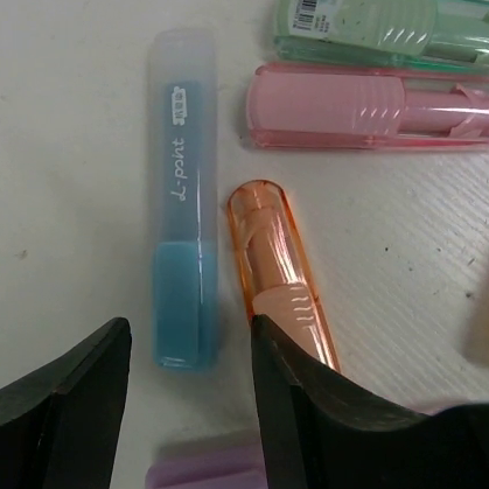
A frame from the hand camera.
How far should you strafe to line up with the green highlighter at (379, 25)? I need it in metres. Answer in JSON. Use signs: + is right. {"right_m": 0.059}
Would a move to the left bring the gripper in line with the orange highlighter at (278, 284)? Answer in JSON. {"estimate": false}
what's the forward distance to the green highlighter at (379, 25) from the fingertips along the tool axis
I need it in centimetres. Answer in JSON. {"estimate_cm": 6.5}
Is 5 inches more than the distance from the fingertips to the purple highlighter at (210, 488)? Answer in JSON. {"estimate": true}
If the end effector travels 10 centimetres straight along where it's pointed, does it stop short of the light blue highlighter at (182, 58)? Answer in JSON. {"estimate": false}
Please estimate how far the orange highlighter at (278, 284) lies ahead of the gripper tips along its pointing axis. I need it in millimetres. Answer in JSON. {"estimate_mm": 12}
